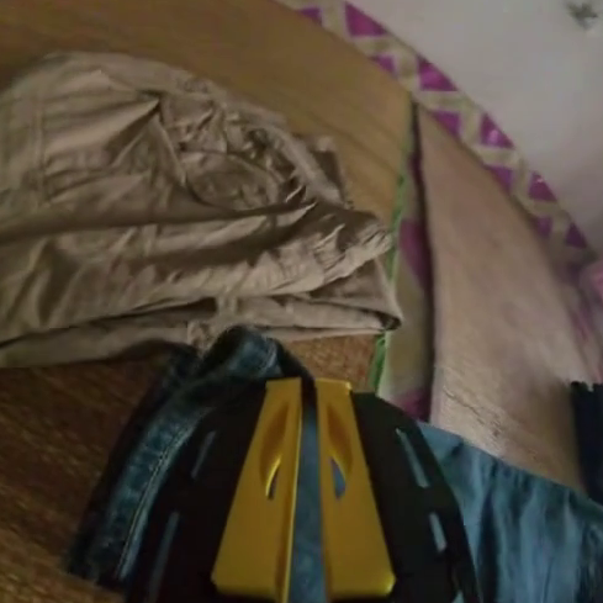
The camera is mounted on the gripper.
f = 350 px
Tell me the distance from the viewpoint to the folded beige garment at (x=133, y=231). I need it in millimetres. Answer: 244
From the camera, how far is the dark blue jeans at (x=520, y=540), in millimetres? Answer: 337
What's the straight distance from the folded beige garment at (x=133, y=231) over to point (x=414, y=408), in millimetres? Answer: 360
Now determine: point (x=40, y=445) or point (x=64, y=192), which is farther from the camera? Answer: point (x=64, y=192)
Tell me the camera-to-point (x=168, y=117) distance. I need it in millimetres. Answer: 353
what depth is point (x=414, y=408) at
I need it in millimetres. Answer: 405
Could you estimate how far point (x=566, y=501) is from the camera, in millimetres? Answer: 459
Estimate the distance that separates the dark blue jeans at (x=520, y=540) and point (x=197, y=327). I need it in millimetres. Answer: 481
